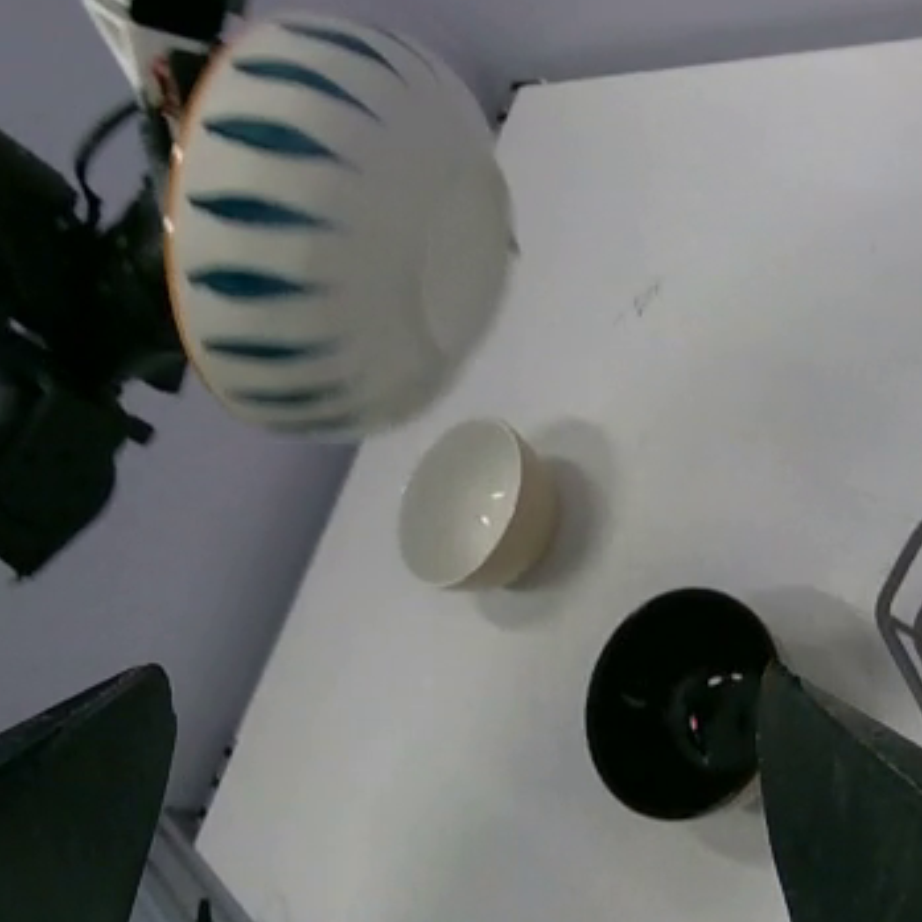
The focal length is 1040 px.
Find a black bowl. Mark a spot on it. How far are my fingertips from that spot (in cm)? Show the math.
Where the fingertips would meet: at (458, 694), depth ≈ 14.9 cm
Black bowl: at (672, 696), depth ≈ 54.5 cm
Ahead = object depth - fingertip depth = 54.5 - 14.9 = 39.6 cm
Right of the fingertips ≈ 9.8 cm
Down from the fingertips ≈ 5.0 cm
Distance = √(ahead² + right² + down²) = √(39.6² + 9.8² + 5.0²) = 41.1 cm
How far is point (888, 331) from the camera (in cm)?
54.4
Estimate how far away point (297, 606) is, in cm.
88.0
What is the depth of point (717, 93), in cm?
69.5
